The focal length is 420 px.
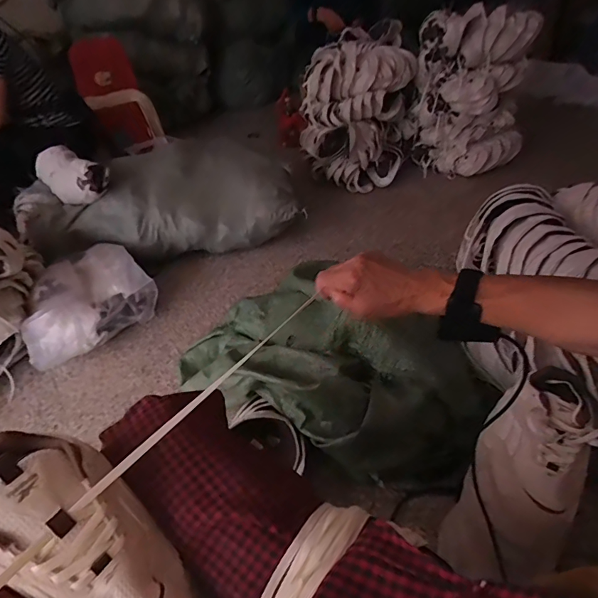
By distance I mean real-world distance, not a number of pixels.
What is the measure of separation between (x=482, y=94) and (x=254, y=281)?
1056 mm

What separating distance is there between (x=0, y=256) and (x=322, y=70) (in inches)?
44.75

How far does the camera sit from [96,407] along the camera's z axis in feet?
3.423

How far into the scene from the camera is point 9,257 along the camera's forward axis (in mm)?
1083

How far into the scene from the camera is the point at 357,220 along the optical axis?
149.1 cm

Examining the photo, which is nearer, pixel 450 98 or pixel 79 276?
pixel 79 276

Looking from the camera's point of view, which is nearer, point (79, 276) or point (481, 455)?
point (481, 455)

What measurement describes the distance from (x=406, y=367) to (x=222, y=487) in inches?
17.75

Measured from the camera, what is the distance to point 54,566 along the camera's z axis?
0.354m

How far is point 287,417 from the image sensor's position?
2.640 feet

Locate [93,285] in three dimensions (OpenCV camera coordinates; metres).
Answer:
(-0.584, -0.039, 1.213)

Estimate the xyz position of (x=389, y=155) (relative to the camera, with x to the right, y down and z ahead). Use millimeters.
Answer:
(366, -582, 1675)

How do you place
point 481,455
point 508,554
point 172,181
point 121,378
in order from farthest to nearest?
point 172,181
point 121,378
point 481,455
point 508,554

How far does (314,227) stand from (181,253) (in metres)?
0.466

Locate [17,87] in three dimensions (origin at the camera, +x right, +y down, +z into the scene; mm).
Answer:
(-1018, -768, 1550)

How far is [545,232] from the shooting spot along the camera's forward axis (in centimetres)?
70.5

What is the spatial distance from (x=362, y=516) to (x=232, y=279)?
103.8 cm

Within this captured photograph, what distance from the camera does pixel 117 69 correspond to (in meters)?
2.024

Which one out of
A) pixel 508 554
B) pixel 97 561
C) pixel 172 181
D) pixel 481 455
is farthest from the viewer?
pixel 172 181

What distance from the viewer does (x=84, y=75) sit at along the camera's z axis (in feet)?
6.790

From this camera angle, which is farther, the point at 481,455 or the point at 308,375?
the point at 308,375

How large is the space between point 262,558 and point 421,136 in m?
1.669

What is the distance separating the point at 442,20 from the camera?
4.487 feet
